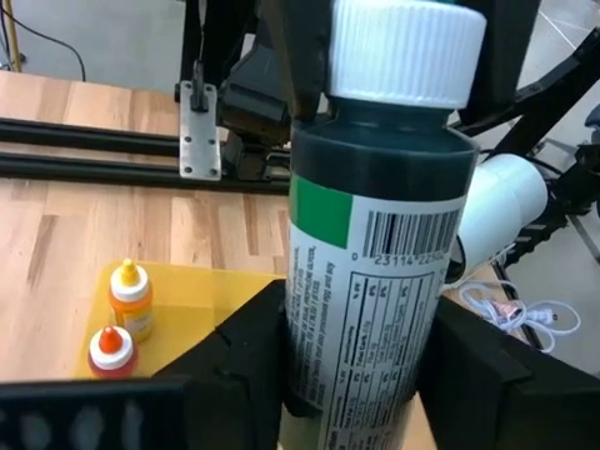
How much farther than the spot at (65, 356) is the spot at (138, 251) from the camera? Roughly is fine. 81 millimetres
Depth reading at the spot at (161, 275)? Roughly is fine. 376 millimetres
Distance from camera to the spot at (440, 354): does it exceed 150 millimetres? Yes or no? No
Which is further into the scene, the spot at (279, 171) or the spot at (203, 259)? The spot at (279, 171)
